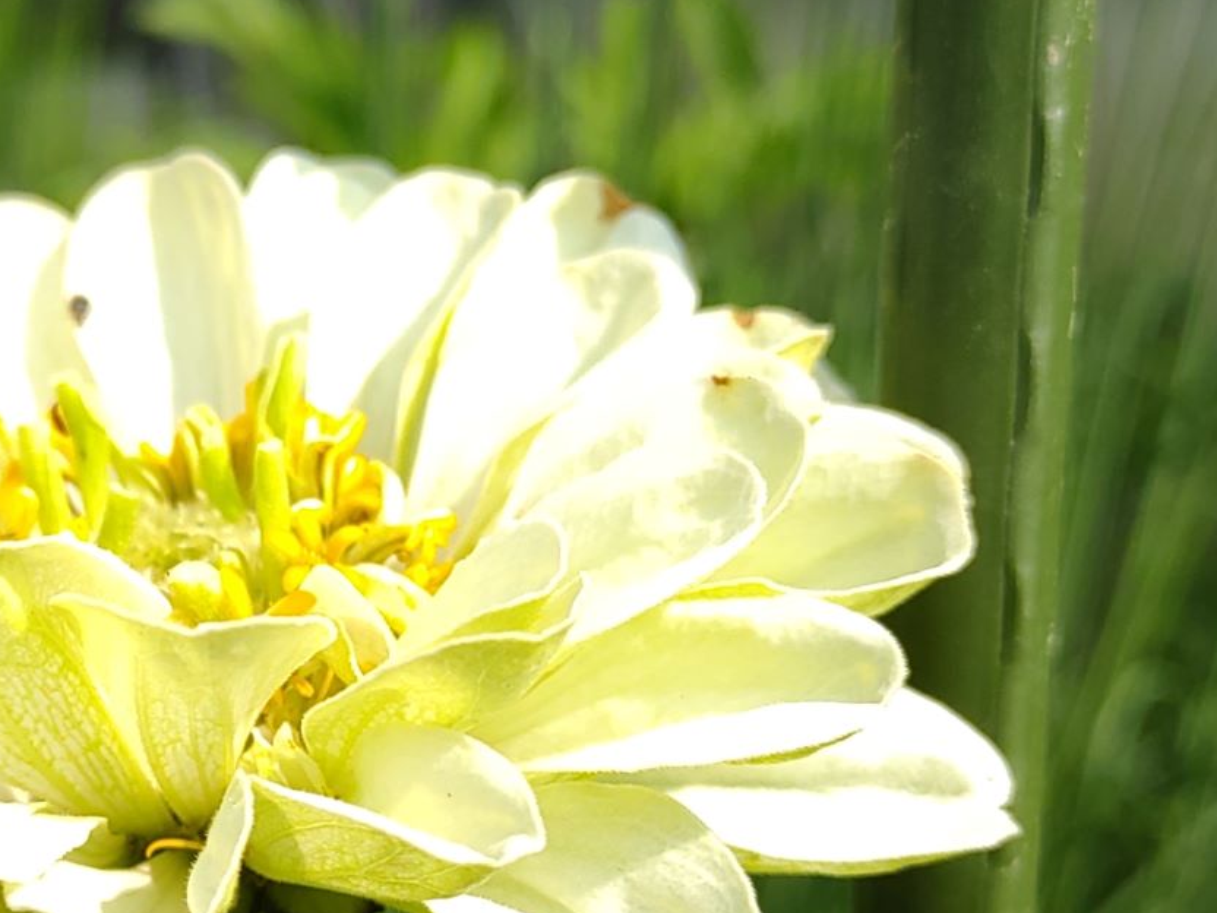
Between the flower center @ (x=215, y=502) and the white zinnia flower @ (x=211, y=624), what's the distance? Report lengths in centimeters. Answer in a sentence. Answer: The white zinnia flower @ (x=211, y=624) lies at a distance from the flower center @ (x=215, y=502) of about 2.6cm.
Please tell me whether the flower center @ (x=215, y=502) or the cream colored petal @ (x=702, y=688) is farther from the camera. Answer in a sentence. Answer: When the flower center @ (x=215, y=502) and the cream colored petal @ (x=702, y=688) are compared by camera distance, the farther is the flower center.
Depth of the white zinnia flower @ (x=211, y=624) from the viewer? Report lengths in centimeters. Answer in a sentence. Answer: The depth of the white zinnia flower @ (x=211, y=624) is 17.4cm.
